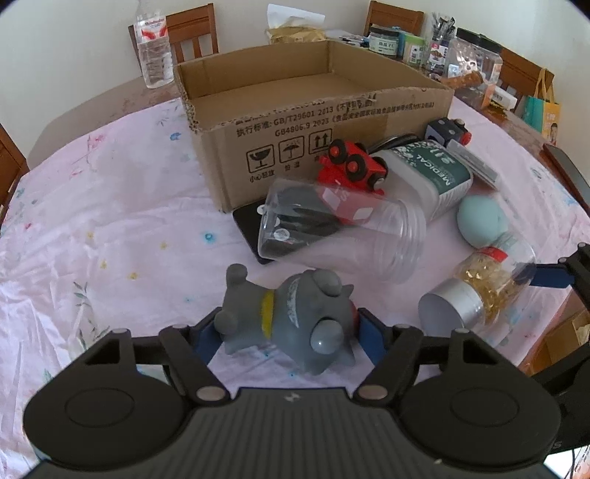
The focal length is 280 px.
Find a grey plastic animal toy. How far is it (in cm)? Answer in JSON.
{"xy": [308, 316], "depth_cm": 11.9}
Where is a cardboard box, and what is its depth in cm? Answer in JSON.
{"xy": [298, 110], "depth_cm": 16.4}
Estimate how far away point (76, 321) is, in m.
0.149
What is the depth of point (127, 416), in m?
0.045
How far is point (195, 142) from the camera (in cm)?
16.1
